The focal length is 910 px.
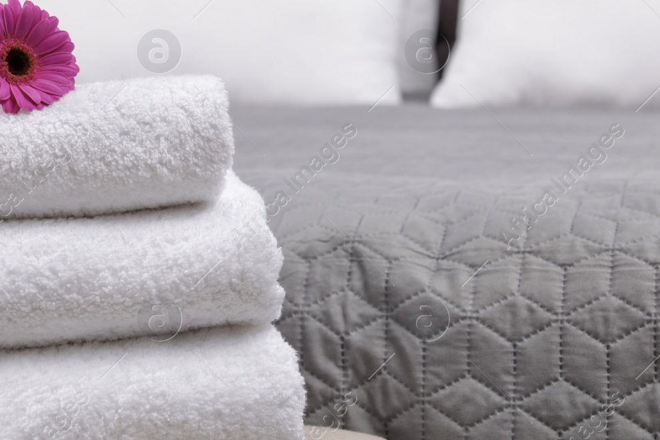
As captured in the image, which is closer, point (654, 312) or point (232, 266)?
point (232, 266)

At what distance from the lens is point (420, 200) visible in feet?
2.32

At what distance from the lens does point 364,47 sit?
1.54 meters

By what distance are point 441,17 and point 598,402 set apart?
4.29 ft

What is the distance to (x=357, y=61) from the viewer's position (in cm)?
153

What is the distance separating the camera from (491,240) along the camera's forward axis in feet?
2.10

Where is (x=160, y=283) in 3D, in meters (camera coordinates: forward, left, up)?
(0.44, 0.08, -0.03)

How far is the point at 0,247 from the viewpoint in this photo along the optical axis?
434mm

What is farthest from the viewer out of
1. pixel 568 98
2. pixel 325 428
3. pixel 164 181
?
pixel 568 98

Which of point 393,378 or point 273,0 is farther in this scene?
point 273,0

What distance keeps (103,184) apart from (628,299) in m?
0.35

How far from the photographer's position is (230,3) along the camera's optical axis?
1.55m

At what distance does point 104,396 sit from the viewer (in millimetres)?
442

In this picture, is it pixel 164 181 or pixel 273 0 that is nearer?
pixel 164 181

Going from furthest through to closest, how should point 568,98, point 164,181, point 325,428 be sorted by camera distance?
point 568,98 > point 325,428 > point 164,181

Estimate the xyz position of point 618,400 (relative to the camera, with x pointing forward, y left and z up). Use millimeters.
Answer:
(585, -182, -114)

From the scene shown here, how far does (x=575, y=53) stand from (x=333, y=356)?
36.5 inches

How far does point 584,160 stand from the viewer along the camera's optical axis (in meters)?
0.90

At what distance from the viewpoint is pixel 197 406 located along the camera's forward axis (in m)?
0.45

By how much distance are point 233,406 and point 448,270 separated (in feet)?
0.76

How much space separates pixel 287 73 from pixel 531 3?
0.41 meters

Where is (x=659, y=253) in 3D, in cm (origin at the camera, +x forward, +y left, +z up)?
(61, -22, -2)

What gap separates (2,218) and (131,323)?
0.27 ft
